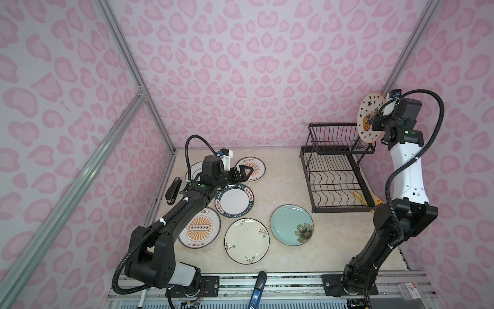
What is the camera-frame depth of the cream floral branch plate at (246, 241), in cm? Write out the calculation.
Actual size ≈ 19.5 cm
Edge pixels: (230, 257), (262, 225)
Size in the image = √((262 - 230)² + (257 - 225)²) = 45 px
Focal length ≈ 190 px
Depth = focal length · actual size / size in the image = 190 · 19.5 / 45 = 82.3 cm
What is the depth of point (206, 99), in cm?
101.6
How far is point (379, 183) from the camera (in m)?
1.062
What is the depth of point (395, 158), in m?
0.568
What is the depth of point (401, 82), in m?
0.879
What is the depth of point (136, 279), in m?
0.436
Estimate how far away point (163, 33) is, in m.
0.785
